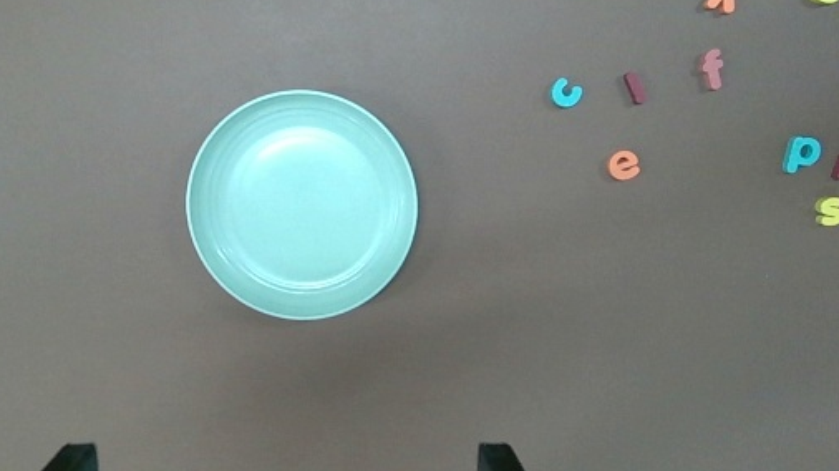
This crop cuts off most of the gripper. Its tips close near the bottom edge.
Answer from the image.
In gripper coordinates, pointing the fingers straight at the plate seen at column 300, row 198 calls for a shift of 2 cm left and 4 cm up.
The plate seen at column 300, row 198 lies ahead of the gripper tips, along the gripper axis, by 41 cm.
